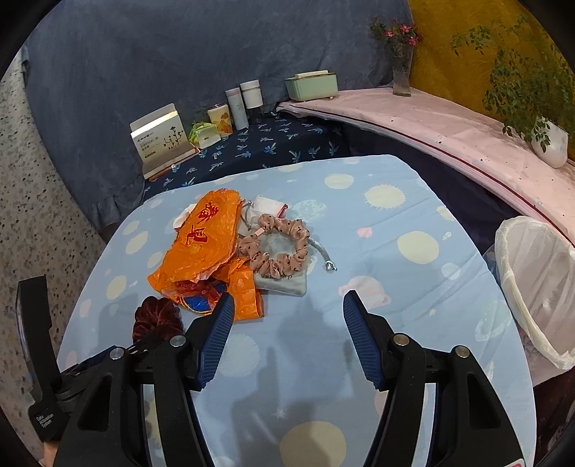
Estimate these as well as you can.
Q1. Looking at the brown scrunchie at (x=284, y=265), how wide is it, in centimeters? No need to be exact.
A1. 7 cm

